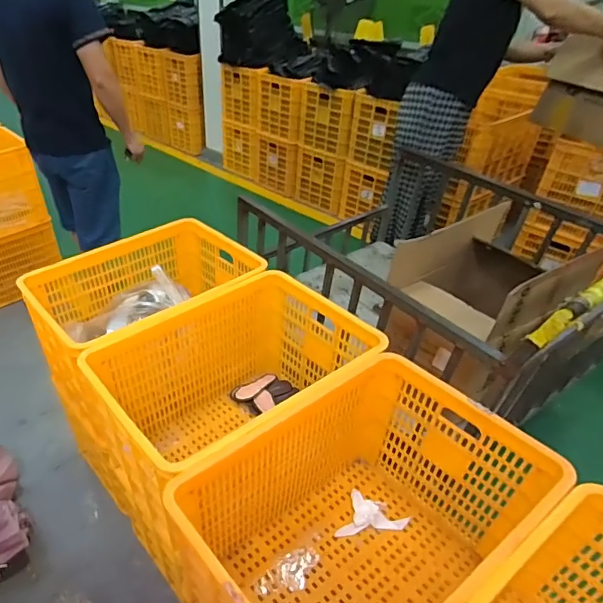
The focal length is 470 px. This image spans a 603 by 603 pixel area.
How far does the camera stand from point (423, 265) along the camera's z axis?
160.0 cm

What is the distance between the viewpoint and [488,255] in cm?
179.6

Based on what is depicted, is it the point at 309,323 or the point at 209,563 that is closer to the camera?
the point at 209,563

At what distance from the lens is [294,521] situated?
1.087 m

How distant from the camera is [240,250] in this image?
1.419m

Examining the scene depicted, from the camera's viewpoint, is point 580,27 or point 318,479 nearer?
point 318,479

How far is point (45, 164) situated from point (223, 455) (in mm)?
1637

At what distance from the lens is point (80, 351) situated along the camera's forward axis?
102.4 centimetres

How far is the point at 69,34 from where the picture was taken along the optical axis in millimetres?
1623

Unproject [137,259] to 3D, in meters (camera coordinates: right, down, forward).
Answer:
(-0.540, -0.130, 1.488)

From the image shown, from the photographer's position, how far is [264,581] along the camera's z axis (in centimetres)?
96.0

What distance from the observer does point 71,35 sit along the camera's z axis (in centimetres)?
162.9

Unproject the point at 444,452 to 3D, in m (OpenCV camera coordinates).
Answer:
(0.302, 0.342, 1.064)

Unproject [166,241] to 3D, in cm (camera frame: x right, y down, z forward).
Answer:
(-46.0, -18.8, 154.9)

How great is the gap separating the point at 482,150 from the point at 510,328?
4.955 ft

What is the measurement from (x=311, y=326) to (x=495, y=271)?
838 millimetres

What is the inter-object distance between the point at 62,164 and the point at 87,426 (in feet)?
3.727

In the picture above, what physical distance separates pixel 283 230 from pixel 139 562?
3.841 ft

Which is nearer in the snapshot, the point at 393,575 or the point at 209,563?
the point at 209,563

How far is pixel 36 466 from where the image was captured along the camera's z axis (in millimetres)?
1548

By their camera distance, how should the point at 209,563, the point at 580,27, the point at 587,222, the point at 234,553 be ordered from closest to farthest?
the point at 209,563
the point at 234,553
the point at 587,222
the point at 580,27

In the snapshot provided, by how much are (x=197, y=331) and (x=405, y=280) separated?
2.292ft

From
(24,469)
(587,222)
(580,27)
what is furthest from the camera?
(580,27)
